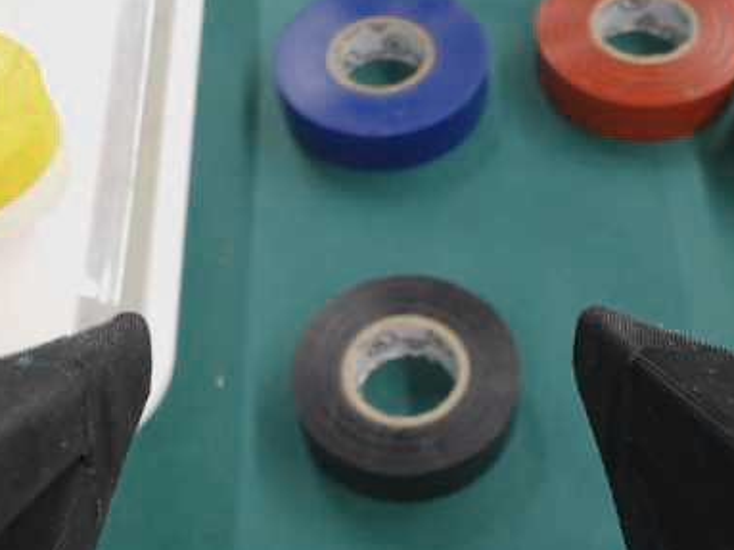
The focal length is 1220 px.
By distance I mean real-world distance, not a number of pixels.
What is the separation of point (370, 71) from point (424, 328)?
0.400 feet

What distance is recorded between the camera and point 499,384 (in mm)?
349

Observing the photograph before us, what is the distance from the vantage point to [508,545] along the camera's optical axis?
0.341m

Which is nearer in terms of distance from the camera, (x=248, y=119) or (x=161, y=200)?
(x=161, y=200)

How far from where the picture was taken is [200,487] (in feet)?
1.166

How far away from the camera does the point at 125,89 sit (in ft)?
1.461

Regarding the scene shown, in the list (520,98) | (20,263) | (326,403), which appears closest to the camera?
(326,403)

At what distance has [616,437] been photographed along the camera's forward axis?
14.7 centimetres

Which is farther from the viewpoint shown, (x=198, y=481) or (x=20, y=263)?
(x=20, y=263)

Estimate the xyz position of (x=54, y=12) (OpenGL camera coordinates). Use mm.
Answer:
(-120, 101, -468)

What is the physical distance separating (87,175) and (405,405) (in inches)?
5.63

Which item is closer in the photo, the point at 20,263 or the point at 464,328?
the point at 464,328

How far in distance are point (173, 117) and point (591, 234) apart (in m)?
0.139

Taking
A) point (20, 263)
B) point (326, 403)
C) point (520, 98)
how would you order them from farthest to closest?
point (520, 98) → point (20, 263) → point (326, 403)

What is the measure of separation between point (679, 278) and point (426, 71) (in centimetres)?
11.0

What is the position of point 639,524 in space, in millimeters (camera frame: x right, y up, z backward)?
(31, -29, -141)

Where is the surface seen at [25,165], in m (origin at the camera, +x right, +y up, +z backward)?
(-0.116, 0.037, -0.412)

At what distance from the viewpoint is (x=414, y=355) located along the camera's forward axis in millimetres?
374

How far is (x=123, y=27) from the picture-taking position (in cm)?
46.3

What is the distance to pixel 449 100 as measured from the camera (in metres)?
0.411

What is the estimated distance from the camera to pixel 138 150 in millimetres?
425

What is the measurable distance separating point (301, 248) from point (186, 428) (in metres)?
0.073

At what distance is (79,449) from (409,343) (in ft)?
0.778
